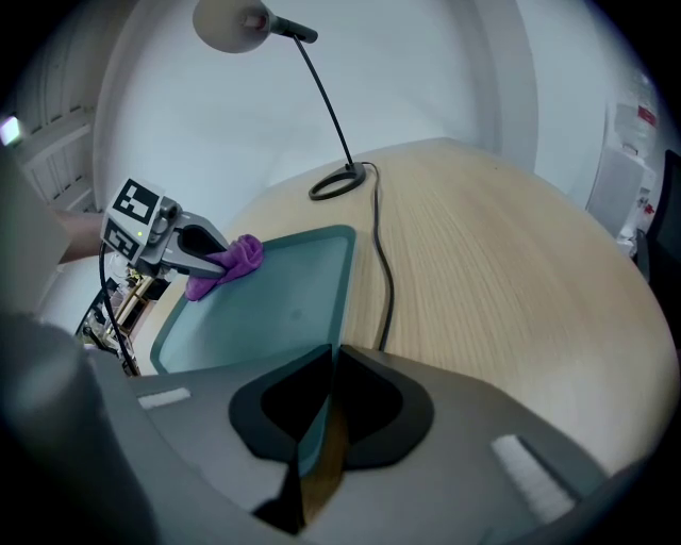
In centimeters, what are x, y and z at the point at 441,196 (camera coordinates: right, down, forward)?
(14.1, -10.6, 19.3)

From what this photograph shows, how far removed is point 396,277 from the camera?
0.130 meters

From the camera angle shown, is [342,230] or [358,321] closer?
[358,321]

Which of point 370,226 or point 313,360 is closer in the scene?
point 313,360

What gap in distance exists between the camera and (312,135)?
0.574 meters

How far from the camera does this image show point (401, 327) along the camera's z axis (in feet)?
0.328

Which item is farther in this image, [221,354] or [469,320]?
[221,354]

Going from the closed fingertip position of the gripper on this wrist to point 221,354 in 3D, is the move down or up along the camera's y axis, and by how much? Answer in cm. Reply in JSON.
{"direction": "down", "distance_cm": 3.5}

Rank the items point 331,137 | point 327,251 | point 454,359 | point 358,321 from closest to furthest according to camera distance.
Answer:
point 454,359 → point 358,321 → point 327,251 → point 331,137

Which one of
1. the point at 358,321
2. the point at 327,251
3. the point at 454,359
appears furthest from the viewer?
the point at 327,251

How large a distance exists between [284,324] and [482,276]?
169 millimetres

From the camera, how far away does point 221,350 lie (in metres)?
0.138

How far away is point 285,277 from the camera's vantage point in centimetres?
17.6

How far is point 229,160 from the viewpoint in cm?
66.3

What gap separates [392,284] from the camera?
0.415 feet

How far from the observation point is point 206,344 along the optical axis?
14.7cm

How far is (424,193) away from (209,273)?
34.2cm

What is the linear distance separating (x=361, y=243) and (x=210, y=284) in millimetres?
241

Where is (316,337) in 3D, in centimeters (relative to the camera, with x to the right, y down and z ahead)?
(-2.0, 5.4, 12.3)

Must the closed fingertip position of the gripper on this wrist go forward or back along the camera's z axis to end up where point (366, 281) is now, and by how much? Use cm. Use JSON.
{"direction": "forward", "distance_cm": 3.4}

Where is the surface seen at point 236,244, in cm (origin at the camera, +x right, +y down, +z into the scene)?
(-15.6, -4.0, 21.4)

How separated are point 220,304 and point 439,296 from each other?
0.247 meters

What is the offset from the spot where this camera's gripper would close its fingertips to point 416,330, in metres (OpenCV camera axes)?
(0.056, -0.015, -0.012)

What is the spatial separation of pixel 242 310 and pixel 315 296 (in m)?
0.090

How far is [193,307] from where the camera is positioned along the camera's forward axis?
0.217 meters

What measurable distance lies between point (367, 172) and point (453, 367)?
0.434 metres

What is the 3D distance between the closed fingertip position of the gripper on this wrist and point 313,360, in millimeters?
26
